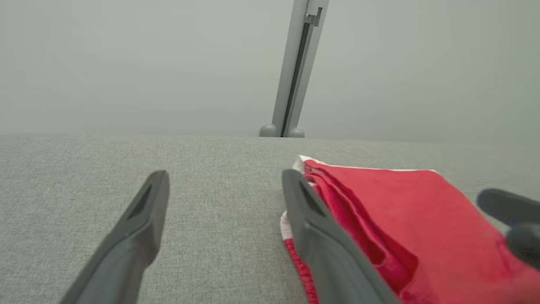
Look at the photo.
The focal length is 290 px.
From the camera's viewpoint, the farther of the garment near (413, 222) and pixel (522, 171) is pixel (522, 171).
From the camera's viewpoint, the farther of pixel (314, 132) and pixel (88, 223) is pixel (314, 132).
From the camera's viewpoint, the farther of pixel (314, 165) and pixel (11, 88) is pixel (11, 88).
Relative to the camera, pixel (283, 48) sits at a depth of 0.631 meters.
